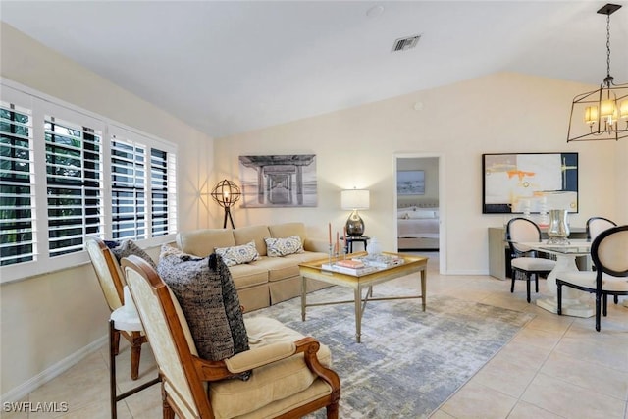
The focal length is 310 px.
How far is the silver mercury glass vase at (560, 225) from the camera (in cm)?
352.3
